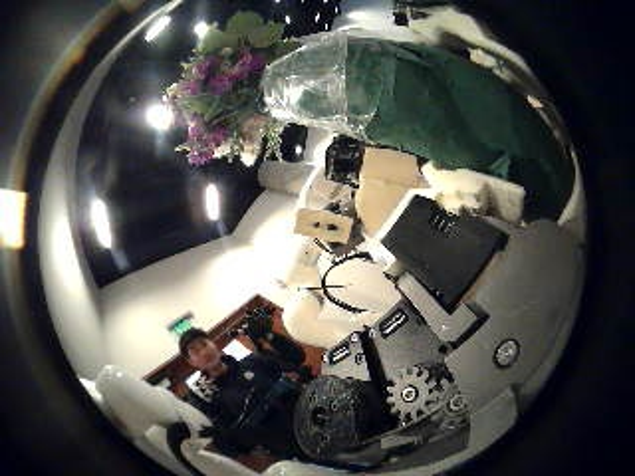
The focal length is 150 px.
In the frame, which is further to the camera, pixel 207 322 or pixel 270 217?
pixel 270 217

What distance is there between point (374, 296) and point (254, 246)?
1937 millimetres

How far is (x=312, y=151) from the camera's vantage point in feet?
11.841

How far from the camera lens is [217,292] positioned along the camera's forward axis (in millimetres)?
1528

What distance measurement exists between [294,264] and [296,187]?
7.391 ft

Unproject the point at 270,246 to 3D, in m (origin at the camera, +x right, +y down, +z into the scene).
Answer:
(-0.665, 0.197, 2.294)

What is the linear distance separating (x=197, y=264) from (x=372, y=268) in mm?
2533

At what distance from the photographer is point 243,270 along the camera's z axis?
1921 millimetres

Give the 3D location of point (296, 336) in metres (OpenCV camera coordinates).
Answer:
(-0.046, 0.280, 0.362)

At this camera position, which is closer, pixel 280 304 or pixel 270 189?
pixel 280 304

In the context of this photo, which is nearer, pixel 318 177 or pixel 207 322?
pixel 318 177

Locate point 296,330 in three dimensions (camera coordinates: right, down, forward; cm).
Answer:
(-4.5, 25.9, 36.1)

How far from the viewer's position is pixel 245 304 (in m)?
1.448

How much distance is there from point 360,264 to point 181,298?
2.379m

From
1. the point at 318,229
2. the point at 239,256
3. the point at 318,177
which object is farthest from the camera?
the point at 239,256

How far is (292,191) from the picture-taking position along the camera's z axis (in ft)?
8.394

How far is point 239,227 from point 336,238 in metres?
2.876

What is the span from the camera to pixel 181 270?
1.625 meters

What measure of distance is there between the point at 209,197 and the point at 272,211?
1.125 metres

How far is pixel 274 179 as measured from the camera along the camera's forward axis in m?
2.623

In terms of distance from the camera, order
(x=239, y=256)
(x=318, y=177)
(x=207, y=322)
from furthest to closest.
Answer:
1. (x=239, y=256)
2. (x=207, y=322)
3. (x=318, y=177)

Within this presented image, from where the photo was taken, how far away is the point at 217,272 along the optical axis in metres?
1.785

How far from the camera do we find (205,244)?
220.5 centimetres
